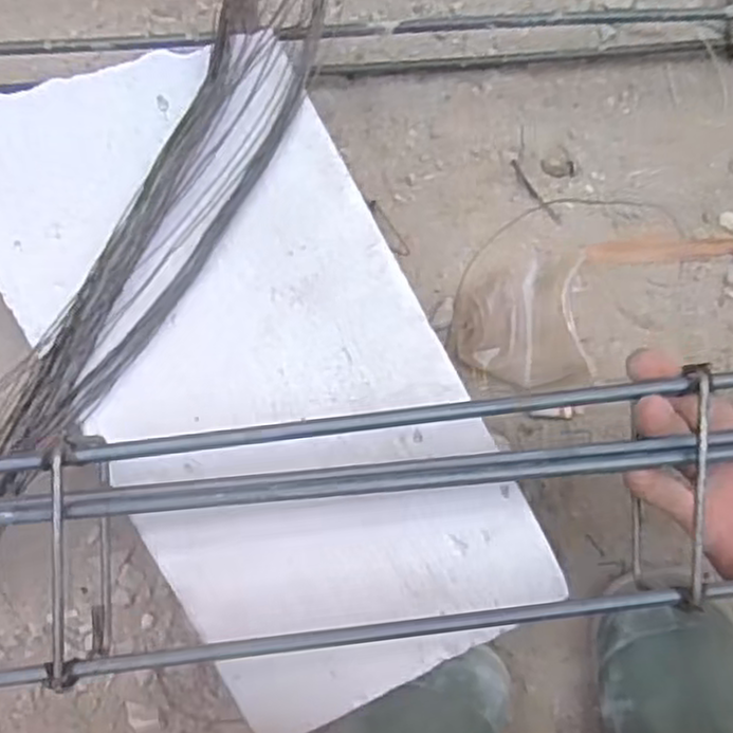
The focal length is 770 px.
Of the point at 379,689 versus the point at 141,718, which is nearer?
the point at 379,689

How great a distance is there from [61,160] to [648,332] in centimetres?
37.6

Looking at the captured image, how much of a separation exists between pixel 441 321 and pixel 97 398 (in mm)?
224

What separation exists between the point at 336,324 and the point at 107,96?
172mm

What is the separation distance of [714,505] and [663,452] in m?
0.06

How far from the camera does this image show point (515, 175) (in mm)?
523

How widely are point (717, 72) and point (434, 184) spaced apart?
0.20 m

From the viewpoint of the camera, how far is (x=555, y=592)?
414 millimetres

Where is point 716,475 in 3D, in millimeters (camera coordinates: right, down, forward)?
(185, 59, 402)

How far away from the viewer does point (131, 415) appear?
0.43m

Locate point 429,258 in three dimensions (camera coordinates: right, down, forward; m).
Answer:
(0.042, -0.068, 0.524)

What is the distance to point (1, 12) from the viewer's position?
51.9cm

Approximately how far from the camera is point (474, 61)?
0.52 meters

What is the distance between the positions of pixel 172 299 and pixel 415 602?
0.21 metres

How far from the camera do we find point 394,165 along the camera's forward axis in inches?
20.59

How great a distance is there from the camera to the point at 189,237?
427mm

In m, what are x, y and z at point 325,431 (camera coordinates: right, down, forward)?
(-0.023, 0.038, 0.427)

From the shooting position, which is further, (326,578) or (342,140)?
(342,140)

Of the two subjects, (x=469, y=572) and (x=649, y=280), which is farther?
(x=649, y=280)

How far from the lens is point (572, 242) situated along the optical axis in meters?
0.53

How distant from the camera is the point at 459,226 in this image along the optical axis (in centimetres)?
52.4
